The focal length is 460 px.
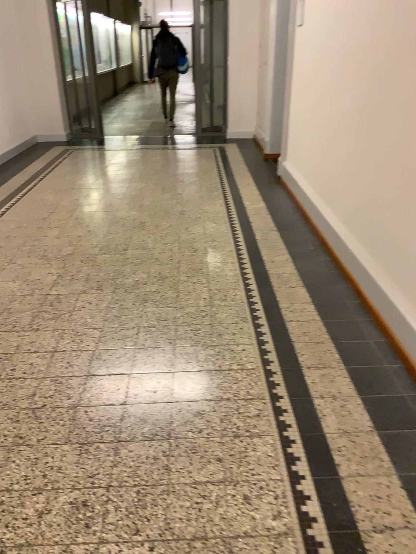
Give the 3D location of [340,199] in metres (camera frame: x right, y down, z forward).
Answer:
(0.90, -0.49, 3.12)

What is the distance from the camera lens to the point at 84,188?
4.96m

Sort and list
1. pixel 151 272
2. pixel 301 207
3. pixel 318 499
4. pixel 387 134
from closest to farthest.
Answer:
pixel 318 499, pixel 387 134, pixel 151 272, pixel 301 207

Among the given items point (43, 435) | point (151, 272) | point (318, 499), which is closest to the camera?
point (318, 499)

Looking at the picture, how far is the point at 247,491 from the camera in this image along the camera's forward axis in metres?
1.56

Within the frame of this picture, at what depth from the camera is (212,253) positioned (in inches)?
134

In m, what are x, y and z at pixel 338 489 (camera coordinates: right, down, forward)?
(0.44, 0.74, 1.55)

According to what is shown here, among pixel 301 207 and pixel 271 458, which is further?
pixel 301 207

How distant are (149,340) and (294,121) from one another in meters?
3.01

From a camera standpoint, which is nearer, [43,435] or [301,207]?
[43,435]

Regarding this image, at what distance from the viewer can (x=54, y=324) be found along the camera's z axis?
253 centimetres

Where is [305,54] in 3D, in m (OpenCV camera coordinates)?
(0.86, -1.89, 4.00)

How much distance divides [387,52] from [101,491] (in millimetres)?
2373

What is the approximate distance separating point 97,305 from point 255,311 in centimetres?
93

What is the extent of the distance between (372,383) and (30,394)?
1.52m

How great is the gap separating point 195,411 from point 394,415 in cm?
81

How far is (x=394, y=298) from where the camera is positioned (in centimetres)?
231

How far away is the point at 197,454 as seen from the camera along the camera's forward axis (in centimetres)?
171

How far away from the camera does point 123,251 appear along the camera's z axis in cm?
347

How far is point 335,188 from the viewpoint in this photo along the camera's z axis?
3203 mm

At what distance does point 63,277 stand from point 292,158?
2.65 metres

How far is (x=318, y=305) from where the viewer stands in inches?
106

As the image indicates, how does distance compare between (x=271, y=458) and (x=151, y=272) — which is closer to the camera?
(x=271, y=458)
